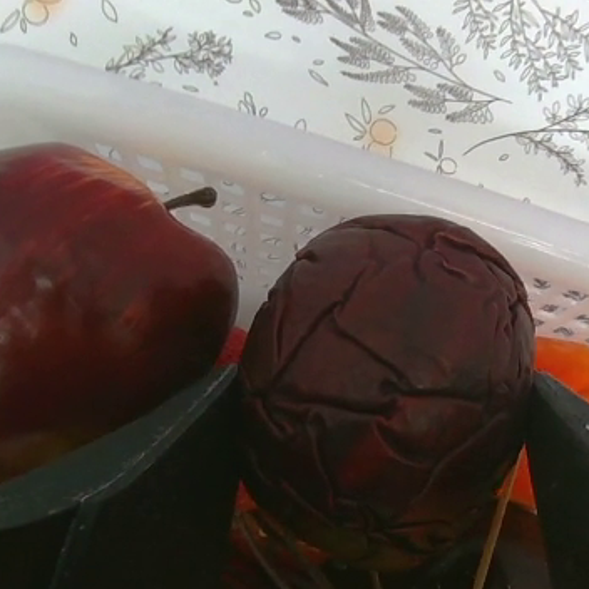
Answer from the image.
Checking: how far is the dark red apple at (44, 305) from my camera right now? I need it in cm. 11.8cm
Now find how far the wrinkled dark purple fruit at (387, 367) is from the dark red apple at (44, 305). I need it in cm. 6.3cm
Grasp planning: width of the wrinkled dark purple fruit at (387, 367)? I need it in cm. 5.5cm
